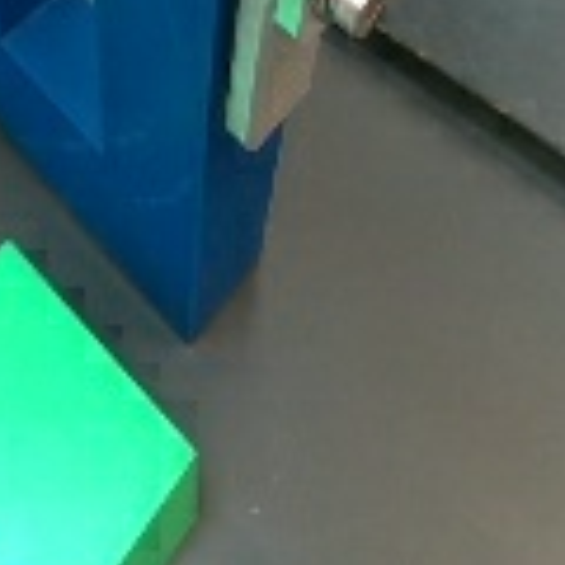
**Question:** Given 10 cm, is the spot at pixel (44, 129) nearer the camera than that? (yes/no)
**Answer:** no

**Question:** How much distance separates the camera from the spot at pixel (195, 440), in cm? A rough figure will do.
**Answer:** The camera is 19 cm from the spot at pixel (195, 440).

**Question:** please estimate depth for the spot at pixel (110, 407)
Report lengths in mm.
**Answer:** About 154 mm from the camera.

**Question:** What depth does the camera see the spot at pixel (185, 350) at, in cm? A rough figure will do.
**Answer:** It's 19 cm away.

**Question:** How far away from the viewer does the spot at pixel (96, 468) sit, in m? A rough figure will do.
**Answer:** 0.15 m.

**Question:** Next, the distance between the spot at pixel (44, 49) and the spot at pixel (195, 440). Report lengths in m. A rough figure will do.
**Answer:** roughly 0.09 m

